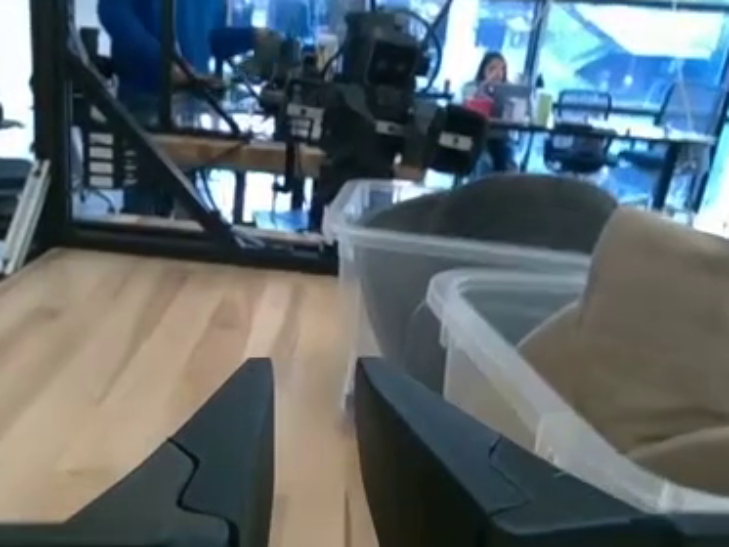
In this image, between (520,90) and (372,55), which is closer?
(372,55)

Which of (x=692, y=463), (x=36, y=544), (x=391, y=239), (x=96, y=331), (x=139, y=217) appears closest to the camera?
(x=36, y=544)

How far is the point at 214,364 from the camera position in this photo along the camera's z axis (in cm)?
51.5

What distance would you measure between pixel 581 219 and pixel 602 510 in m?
0.39

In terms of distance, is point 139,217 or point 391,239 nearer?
point 391,239

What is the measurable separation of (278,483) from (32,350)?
25.5 centimetres

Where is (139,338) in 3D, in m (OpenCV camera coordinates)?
(-0.199, 0.058, 0.539)

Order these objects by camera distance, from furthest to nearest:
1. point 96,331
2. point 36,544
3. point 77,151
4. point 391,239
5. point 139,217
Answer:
point 139,217 > point 77,151 > point 96,331 > point 391,239 > point 36,544

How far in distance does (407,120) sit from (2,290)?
0.43m

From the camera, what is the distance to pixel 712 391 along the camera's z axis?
23.9cm

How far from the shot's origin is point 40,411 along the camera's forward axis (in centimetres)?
41.2

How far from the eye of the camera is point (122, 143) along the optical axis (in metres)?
0.79

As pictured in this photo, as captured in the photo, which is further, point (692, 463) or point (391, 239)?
point (391, 239)

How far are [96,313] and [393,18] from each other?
405mm

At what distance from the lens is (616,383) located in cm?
25.3

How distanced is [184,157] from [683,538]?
183.7cm

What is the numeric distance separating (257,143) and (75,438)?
4.899ft

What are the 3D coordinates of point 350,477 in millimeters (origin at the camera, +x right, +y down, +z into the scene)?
(-10, 128, 399)

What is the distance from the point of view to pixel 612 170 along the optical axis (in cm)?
403.0

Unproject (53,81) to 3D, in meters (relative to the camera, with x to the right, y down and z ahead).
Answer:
(-0.356, -0.222, 0.689)

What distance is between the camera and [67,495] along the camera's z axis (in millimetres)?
339

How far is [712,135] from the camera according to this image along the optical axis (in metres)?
4.05

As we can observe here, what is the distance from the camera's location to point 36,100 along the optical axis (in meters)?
0.69
